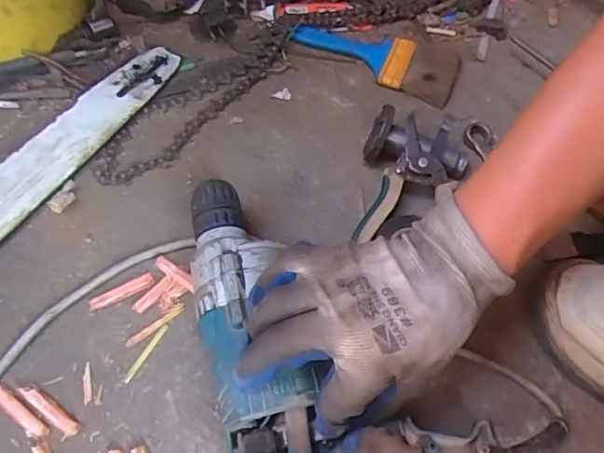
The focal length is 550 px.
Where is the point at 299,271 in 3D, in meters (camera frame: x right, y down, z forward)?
(-0.001, 0.026, 0.318)

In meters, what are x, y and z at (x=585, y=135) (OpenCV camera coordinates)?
(0.152, -0.049, 0.293)

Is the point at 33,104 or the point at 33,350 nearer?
the point at 33,350

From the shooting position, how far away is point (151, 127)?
1.752ft

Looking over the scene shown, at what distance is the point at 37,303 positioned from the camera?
42.3 cm

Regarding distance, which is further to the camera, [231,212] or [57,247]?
[57,247]

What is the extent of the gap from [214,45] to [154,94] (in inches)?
4.09

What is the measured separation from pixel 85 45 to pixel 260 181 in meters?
0.25

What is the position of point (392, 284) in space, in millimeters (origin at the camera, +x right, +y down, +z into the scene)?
(50, 32, 302)

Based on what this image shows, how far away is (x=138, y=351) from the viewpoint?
1.347 ft

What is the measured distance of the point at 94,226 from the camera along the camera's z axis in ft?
1.53

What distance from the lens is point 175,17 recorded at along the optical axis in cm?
62.7

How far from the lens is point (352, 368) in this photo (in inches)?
11.49

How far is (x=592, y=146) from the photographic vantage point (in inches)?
11.49

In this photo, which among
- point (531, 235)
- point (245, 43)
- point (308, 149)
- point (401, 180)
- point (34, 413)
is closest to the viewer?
point (531, 235)

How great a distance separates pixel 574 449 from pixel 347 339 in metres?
0.22

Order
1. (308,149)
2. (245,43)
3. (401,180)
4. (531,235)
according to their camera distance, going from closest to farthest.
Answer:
(531,235) < (401,180) < (308,149) < (245,43)

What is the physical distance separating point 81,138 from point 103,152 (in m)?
0.03

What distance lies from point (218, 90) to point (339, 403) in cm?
37.1

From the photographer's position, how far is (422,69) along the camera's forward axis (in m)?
0.58

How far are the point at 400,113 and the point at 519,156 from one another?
0.870ft

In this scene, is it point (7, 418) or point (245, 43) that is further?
point (245, 43)

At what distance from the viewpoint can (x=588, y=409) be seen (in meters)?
0.41
